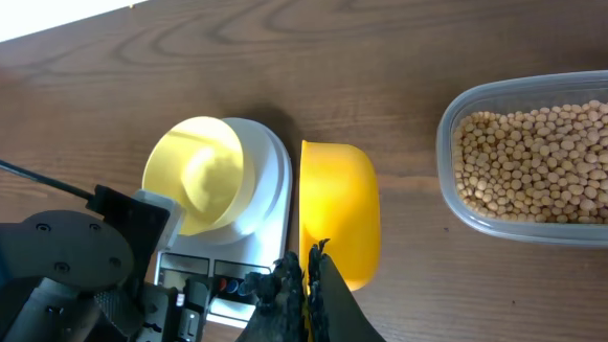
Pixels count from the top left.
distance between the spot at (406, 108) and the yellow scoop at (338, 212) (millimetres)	278
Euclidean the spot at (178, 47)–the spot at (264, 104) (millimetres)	197
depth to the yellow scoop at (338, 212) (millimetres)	109
